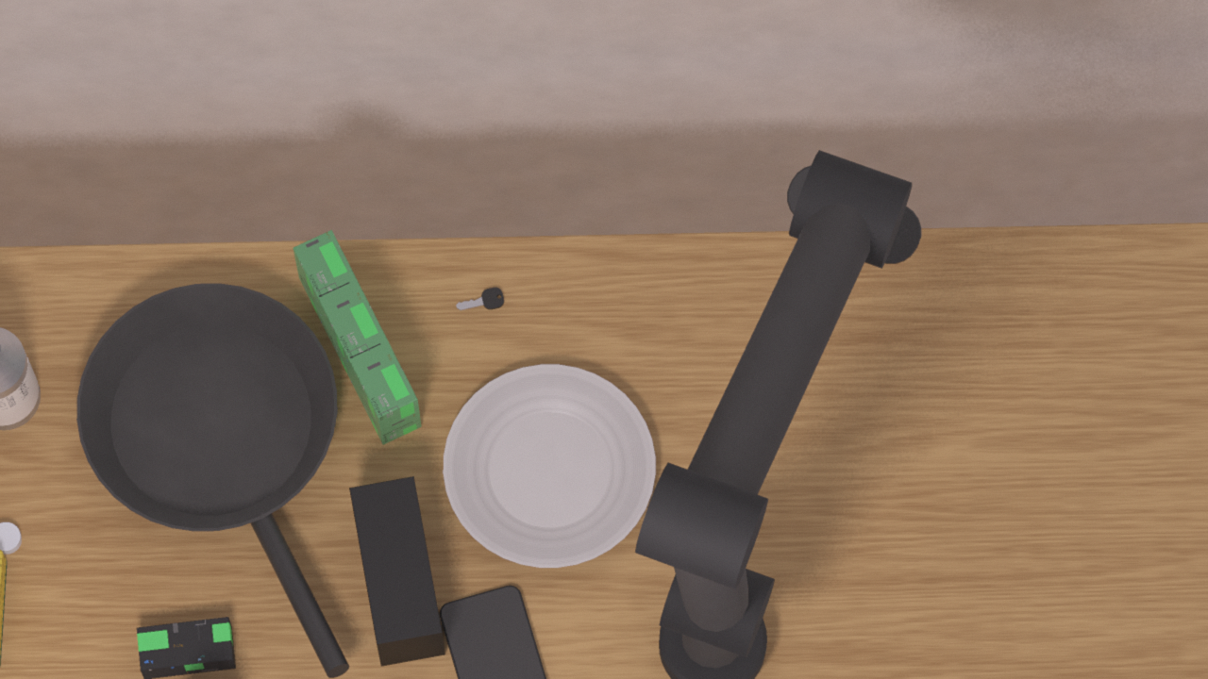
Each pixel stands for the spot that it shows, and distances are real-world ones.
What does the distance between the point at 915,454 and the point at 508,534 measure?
386 mm

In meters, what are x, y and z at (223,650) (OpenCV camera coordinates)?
(-0.344, 0.281, 3.752)

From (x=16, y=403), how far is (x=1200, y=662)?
1.11m

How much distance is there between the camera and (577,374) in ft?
12.65

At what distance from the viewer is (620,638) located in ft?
12.45

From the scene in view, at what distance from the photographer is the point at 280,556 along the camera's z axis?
376.3 cm

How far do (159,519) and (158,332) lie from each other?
0.19 metres

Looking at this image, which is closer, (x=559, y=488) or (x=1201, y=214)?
(x=559, y=488)

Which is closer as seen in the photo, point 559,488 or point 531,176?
point 559,488

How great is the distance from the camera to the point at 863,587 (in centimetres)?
380.9

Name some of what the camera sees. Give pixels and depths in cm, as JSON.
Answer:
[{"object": "box", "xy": [397, 571], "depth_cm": 372.6}, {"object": "key", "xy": [485, 300], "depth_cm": 389.3}]

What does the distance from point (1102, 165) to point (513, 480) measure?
0.81 m

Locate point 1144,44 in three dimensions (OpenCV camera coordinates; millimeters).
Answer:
(519, -283, 3985)

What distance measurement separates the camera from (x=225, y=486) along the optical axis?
12.580 ft

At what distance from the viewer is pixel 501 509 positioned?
12.554 ft

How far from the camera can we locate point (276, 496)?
3.82m

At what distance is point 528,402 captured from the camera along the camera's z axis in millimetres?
3856
